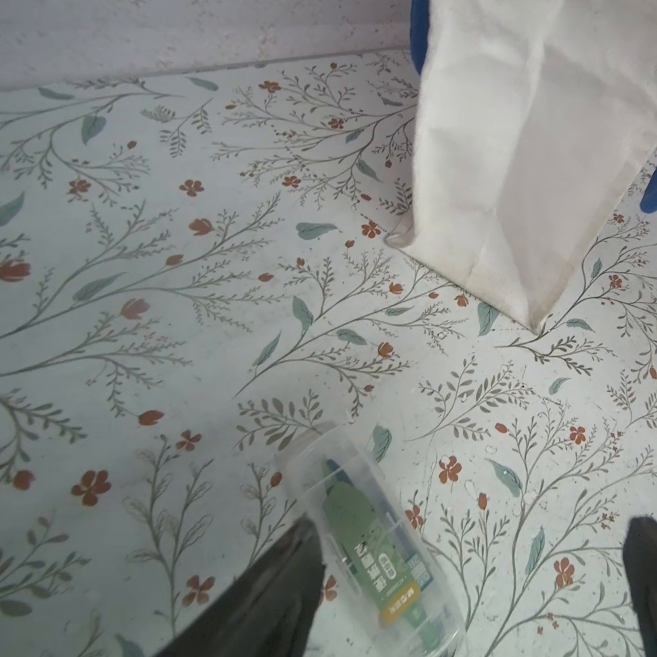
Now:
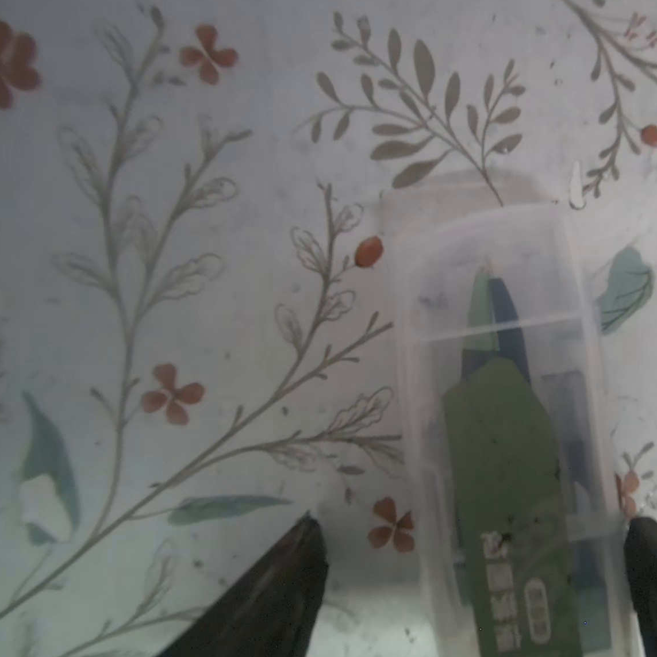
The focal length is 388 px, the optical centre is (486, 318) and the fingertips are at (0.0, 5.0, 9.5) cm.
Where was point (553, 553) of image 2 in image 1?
[384, 539]
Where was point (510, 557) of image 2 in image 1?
[368, 550]
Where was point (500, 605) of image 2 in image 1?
[372, 572]
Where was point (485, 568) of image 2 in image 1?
[361, 561]
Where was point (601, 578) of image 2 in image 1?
[410, 541]
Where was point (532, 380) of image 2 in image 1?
[356, 488]
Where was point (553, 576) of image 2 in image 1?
[388, 549]
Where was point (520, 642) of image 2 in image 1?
[385, 582]
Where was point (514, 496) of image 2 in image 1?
[361, 526]
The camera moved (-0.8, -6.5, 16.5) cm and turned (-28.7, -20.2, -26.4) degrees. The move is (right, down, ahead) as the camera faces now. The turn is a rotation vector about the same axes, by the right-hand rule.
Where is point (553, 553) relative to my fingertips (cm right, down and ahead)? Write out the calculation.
In image 1: (384, 539)
Lens distortion: small
Without the rotation = (384, 539) rotated by (28.7, 20.2, 26.4) degrees = (492, 297)
Shift in y = 297 - 553 = -256 px
Pixels from centre = 297 - 318 = -21 px
Depth = (focal length × move down - pixels from centre × move ahead) / shift = (388 × (-6.5) - (-21) × 16.5) / (-256) = (-2522 - (-346.5)) / (-256) = -2175.5 / (-256) = 8.5 cm
Right of the camera ≈ 1.5 cm
Down from the camera ≈ 4.8 cm
Offset = (right, down, depth) - fingertips = (1.5, 4.8, 8.5) - (0.0, 5.0, 9.5) = (1.5, -0.2, -1.0) cm
Between the fingers? yes
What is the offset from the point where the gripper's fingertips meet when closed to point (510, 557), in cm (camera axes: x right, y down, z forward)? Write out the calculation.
In image 1: (368, 550)
Lens distortion: small
Without the rotation = (368, 550) rotated by (28.7, 20.2, 26.4) degrees = (478, 298)
Shift in y = 298 - 557 = -259 px
Pixels from centre = 298 - 318 = -20 px
Depth = (focal length × move down - pixels from centre × move ahead) / shift = (388 × (-6.5) - (-20) × 16.5) / (-259) = (-2522 - (-330)) / (-259) = -2192 / (-259) = 8.5 cm
Right of the camera ≈ 0.5 cm
Down from the camera ≈ 4.9 cm
Offset = (right, down, depth) - fingertips = (0.5, 4.9, 8.5) - (0.0, 5.0, 9.5) = (0.5, -0.1, -1.0) cm
Between the fingers? yes
